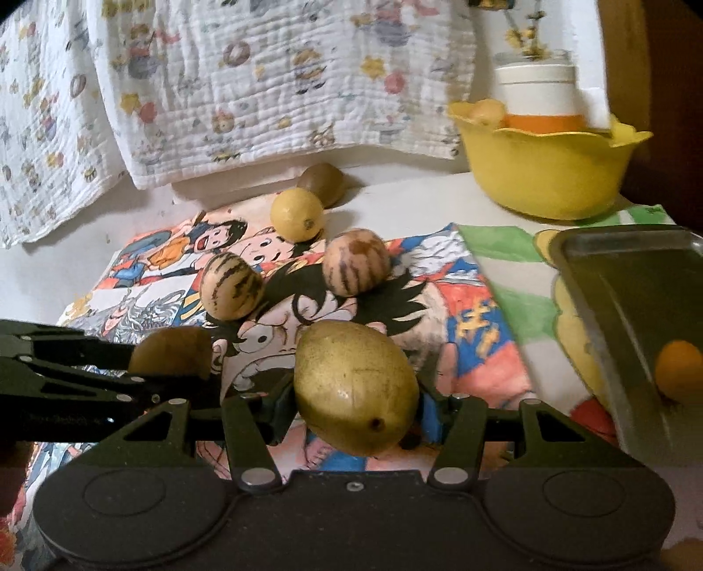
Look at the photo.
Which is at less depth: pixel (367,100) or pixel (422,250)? Should be pixel (422,250).
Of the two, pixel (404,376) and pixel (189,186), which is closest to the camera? It looks like pixel (404,376) is nearer.
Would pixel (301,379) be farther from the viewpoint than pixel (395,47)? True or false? False
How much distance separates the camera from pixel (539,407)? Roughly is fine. About 79 mm from the camera.
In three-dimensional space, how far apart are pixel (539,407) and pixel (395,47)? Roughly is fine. approx 369 mm
